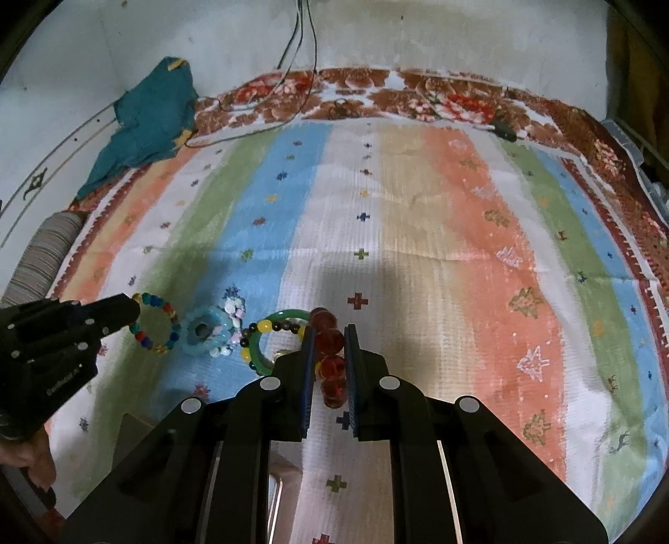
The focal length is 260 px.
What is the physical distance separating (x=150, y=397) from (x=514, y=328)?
1.286ft

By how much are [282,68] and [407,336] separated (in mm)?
925

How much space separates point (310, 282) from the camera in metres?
0.272

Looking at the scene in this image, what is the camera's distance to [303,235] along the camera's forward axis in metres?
0.315

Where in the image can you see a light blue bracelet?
[209,331]

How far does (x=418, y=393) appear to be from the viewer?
7.3cm

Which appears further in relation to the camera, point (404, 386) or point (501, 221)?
point (501, 221)

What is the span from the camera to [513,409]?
6.65 inches

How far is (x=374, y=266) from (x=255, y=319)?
13.7 centimetres

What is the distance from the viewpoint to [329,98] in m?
0.610

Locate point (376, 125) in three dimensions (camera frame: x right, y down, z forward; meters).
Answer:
(0.097, -0.332, 0.504)

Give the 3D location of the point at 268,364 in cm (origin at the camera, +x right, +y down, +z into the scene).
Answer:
(-6.1, 8.4, 22.3)

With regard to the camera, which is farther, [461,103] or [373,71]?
[373,71]

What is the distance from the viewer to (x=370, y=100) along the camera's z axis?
1.894 feet

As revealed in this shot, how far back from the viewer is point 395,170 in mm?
387

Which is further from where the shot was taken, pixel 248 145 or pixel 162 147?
pixel 162 147

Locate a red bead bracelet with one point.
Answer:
[330,364]

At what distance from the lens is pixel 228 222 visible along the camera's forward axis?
1.159ft

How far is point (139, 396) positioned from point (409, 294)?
31.8 cm
